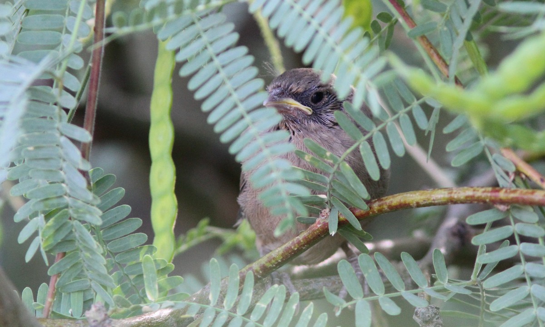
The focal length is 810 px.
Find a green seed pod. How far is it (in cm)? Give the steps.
Location: (162, 157)
Edges: (161, 42), (164, 258)
Size in pixels = sqrt((164 - 161)^2 + (258 - 42)^2) = 216 px
True size: about 8.2 cm
Distance = focal length * true size / size in pixels = 810 * 8.2 / 216 = 30.7 cm
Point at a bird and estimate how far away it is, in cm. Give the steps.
Location: (318, 127)
Edges: (293, 262), (319, 71)
Size in pixels = sqrt((319 - 293)^2 + (262 - 71)^2) = 193 px
True size: about 9.3 cm
Distance = focal length * true size / size in pixels = 810 * 9.3 / 193 = 39.0 cm
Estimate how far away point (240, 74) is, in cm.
25.2
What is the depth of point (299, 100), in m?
0.390
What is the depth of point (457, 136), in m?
0.265
